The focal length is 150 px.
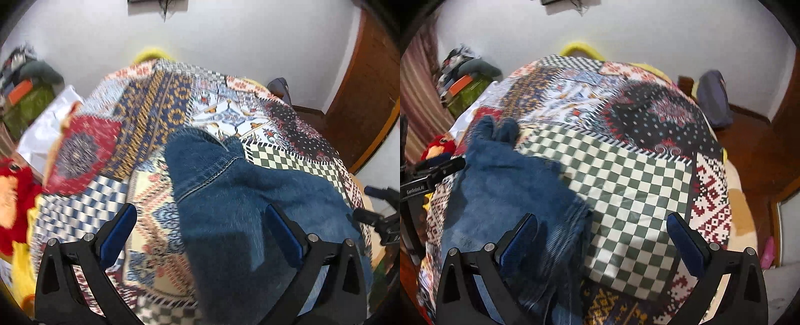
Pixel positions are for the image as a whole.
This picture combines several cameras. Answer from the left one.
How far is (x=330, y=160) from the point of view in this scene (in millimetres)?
287

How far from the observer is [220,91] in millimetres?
410

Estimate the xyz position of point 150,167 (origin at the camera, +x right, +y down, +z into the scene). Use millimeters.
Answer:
(-78, 10, 230)

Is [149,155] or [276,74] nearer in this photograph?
[149,155]

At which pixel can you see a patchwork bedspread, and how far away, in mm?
[160,120], 329 mm

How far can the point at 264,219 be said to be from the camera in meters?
0.105

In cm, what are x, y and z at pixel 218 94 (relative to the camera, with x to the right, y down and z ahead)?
(5.2, -18.9, 40.3)

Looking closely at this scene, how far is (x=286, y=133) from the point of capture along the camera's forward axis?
31.1 centimetres

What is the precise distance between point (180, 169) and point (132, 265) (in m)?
0.166

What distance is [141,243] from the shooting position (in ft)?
0.606

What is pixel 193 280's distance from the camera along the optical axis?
0.468ft

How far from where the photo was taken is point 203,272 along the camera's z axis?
10.6cm

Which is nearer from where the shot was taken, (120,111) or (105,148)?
(105,148)

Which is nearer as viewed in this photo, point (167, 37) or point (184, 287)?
point (184, 287)

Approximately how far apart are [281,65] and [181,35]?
936mm

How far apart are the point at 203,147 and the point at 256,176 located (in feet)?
0.184

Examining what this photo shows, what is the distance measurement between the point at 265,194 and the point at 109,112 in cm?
37.4

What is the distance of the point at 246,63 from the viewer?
1.080 metres
